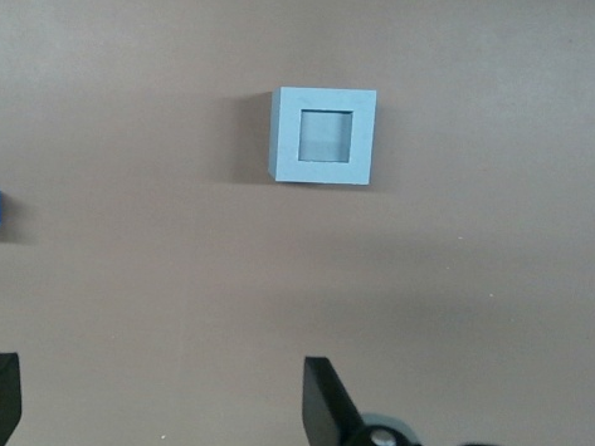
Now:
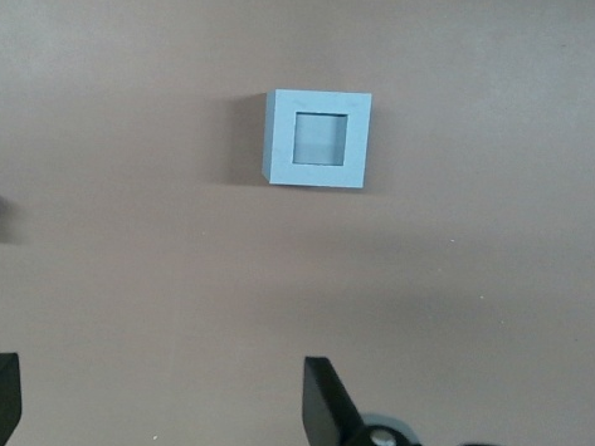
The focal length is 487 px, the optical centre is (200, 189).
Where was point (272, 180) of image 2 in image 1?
[278, 177]
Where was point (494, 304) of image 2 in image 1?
[504, 302]
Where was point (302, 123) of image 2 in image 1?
[307, 121]
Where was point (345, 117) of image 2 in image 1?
[350, 114]
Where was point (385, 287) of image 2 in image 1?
[393, 285]
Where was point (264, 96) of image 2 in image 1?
[270, 94]
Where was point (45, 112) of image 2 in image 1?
[53, 112]
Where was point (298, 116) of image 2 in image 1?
[303, 113]
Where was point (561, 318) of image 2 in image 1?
[572, 316]
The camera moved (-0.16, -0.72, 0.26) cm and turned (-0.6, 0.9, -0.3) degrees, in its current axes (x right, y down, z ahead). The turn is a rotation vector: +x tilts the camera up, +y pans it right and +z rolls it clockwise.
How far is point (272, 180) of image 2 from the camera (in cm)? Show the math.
Match in image 1: (278, 177)
Lens distortion: small
Corrected for the turn = (278, 177) rotated by (0.6, -0.9, 0.3) degrees = (270, 172)
Shift in y = 172 - 180 = -8 px, too small to triangulate
Depth ≈ 47.1 cm
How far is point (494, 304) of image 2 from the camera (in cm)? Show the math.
Match in image 1: (504, 302)
Lens distortion: small
Corrected for the turn = (504, 302) rotated by (0.6, -0.9, 0.3) degrees = (492, 297)
Shift in y = 297 - 304 = -7 px, too small to triangulate
Depth ≈ 57.1 cm
